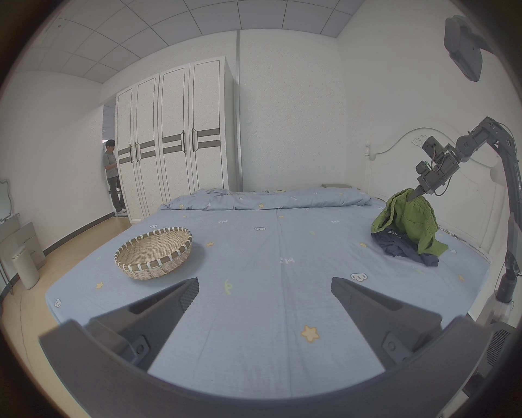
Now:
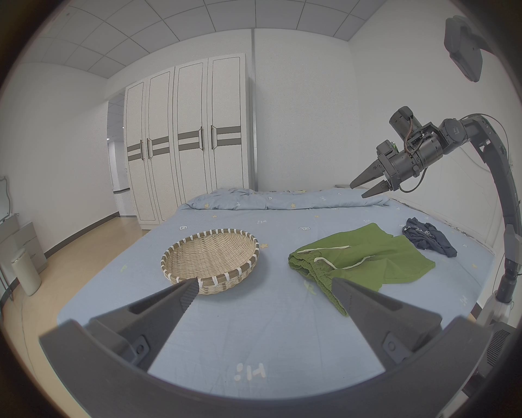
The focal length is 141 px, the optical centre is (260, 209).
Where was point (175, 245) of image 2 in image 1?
[133, 240]
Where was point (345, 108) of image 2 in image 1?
[331, 106]
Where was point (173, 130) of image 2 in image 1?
[158, 134]
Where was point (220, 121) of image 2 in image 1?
[200, 124]
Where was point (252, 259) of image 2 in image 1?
[174, 253]
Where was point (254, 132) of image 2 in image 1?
[237, 133]
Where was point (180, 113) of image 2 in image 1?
[164, 118]
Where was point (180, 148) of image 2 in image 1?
[165, 152]
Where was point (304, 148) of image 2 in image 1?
[289, 148]
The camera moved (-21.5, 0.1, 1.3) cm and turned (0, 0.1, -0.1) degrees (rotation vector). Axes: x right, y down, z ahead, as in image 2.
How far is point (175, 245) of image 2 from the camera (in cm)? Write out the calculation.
In image 1: (133, 240)
Lens distortion: too large to triangulate
Depth ≈ 40.5 cm
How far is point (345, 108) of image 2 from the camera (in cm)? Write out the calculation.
In image 1: (331, 106)
Lens distortion: too large to triangulate
Depth ≈ 156.9 cm
